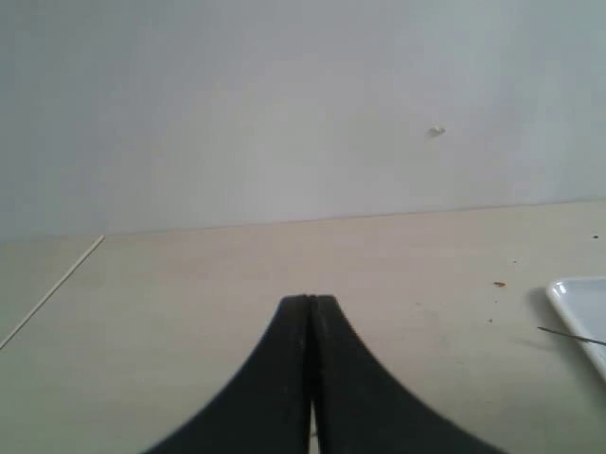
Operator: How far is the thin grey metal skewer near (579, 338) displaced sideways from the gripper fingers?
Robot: right 9.6in
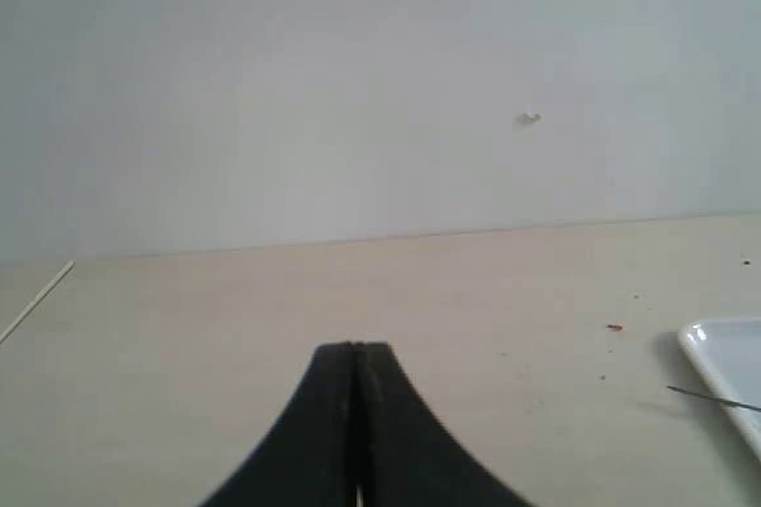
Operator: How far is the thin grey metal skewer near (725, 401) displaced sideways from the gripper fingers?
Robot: right 9.6in
